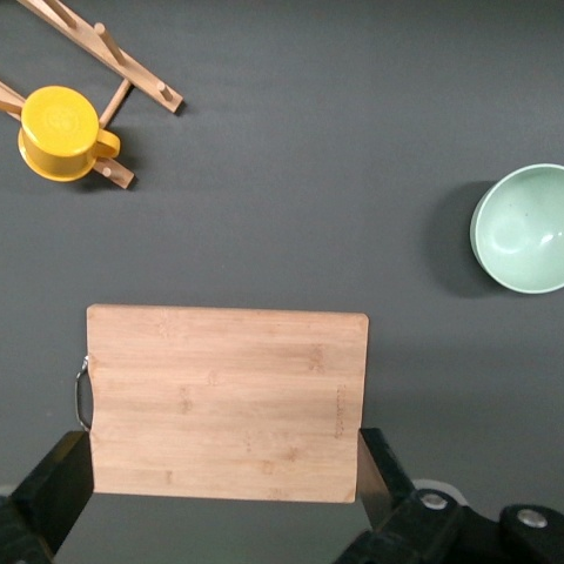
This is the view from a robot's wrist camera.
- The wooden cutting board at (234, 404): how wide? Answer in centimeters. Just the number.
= 32.3
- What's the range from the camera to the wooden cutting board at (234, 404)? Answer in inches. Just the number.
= 21.5
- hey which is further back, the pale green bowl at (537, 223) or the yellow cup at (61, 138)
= pale green bowl
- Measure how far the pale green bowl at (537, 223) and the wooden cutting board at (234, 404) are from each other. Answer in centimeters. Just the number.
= 40.8
